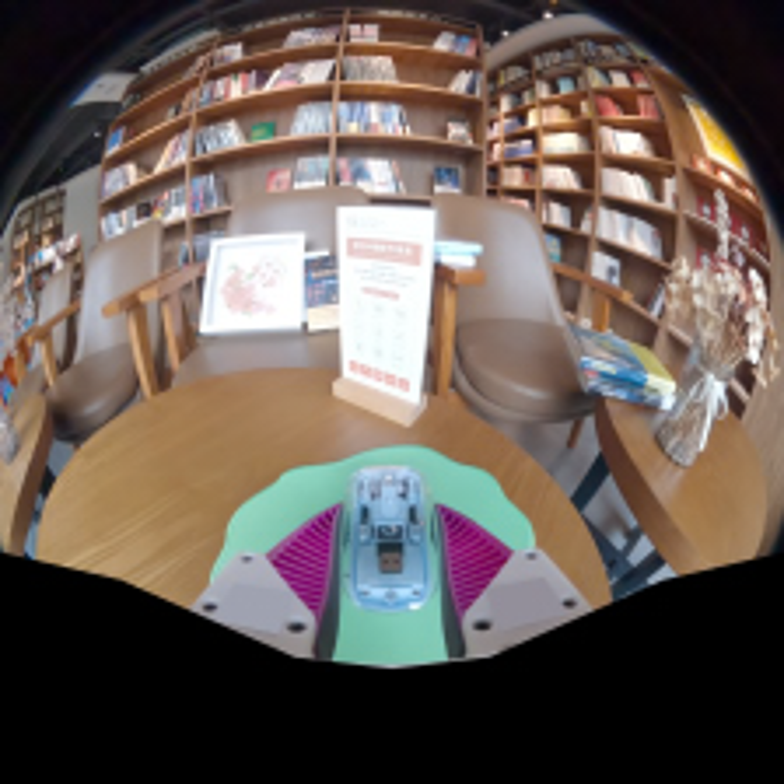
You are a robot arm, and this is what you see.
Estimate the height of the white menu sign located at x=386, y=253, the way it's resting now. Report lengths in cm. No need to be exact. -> about 21 centimeters
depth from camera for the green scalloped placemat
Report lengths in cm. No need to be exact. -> about 22 centimeters
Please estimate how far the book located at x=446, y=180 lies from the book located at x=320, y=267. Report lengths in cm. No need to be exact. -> about 133 centimeters
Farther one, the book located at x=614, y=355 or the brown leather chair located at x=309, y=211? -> the brown leather chair
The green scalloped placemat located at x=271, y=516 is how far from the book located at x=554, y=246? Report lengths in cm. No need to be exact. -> about 310 centimeters
